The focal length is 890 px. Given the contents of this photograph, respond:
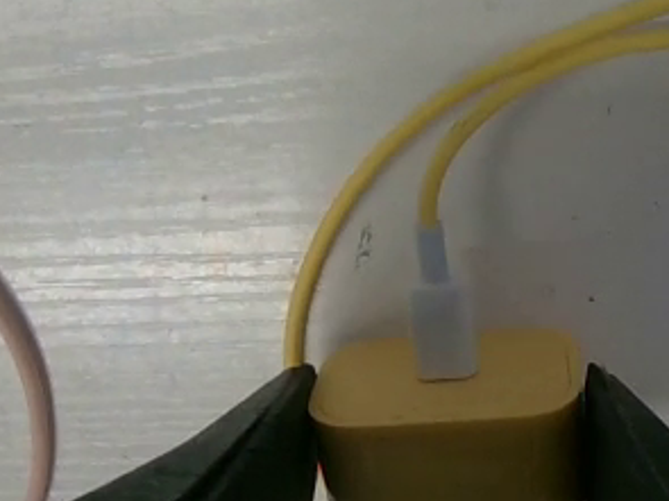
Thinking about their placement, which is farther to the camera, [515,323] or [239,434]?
[515,323]

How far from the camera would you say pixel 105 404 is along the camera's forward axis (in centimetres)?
17.1

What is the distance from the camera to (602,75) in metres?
0.13

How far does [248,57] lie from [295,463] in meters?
0.06

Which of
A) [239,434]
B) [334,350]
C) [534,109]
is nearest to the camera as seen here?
[239,434]

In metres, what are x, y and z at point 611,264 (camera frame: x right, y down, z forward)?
(0.046, 0.002, 0.143)

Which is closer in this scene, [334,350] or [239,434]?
[239,434]

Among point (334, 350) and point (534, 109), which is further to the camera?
point (334, 350)

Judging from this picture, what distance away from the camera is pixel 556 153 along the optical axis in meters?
0.14

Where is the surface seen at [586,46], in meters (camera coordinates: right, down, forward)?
(0.038, -0.031, 0.130)

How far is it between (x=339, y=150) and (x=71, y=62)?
0.04 metres

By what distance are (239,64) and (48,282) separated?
0.174ft

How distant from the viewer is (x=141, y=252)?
0.518 feet

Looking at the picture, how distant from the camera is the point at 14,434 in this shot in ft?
0.58

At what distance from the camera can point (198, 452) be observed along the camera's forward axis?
0.353 ft

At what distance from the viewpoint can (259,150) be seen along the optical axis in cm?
14.7

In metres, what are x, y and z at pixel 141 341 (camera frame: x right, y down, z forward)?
(-0.033, 0.016, 0.165)

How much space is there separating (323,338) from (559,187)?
49mm

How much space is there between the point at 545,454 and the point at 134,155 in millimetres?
81

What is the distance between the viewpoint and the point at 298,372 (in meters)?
0.14

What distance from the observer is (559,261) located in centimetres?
14.5

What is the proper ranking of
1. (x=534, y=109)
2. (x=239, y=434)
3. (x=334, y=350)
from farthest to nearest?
(x=334, y=350), (x=534, y=109), (x=239, y=434)

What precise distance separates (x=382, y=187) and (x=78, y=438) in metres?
0.08
